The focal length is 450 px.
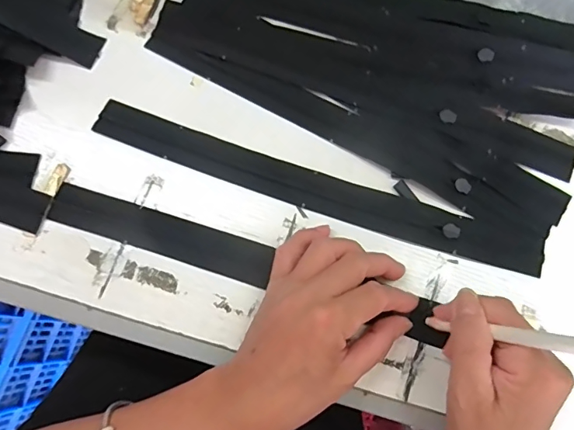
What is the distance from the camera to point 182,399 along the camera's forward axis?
290 mm

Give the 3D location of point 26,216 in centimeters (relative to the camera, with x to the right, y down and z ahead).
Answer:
(-19.4, 0.2, 35.6)

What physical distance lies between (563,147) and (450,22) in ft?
0.448

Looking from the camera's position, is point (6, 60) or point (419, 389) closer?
point (419, 389)

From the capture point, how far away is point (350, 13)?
38.0cm

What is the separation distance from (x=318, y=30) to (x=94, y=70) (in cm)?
18.8

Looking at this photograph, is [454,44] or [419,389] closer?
[419,389]

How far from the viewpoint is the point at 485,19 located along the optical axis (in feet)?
1.199

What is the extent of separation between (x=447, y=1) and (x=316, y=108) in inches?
5.71

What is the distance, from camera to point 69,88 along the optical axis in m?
0.380

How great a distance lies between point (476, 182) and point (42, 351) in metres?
0.815

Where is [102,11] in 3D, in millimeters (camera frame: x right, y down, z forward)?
(-155, -172, 397)

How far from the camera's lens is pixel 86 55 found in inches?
15.28

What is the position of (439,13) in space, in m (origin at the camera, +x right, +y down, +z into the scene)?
(0.126, -0.166, 0.366)

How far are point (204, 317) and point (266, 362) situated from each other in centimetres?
7.8

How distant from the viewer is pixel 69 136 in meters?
0.369

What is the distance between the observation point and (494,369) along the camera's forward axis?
253mm

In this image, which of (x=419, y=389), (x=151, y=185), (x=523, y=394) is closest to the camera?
(x=523, y=394)

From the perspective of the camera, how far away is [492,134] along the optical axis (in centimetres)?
35.0

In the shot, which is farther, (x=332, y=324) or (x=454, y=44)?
(x=454, y=44)

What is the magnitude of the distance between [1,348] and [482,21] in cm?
81.3

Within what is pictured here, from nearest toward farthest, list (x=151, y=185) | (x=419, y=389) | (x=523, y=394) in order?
1. (x=523, y=394)
2. (x=419, y=389)
3. (x=151, y=185)

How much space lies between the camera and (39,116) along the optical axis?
373mm
